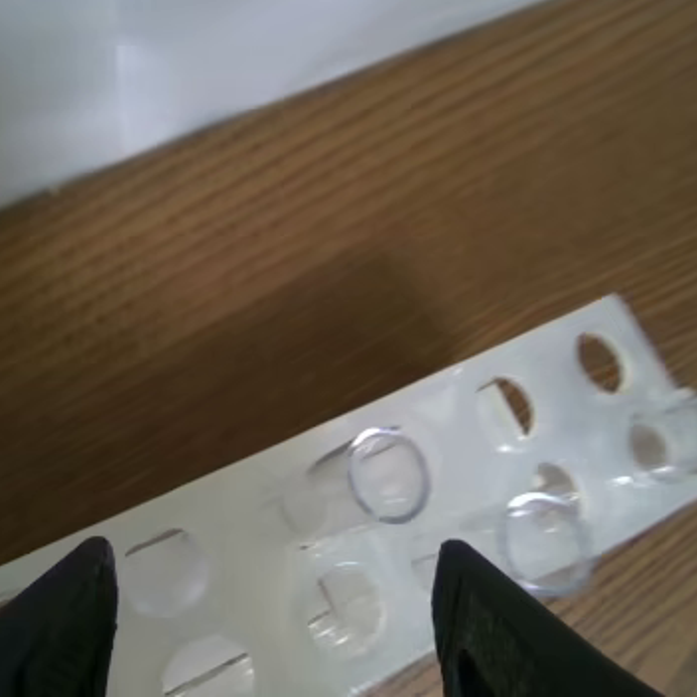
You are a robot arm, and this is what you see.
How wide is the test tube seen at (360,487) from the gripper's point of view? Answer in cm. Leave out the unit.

1.9

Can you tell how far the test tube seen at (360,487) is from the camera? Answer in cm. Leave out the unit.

14.8

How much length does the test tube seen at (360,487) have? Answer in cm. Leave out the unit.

3.5

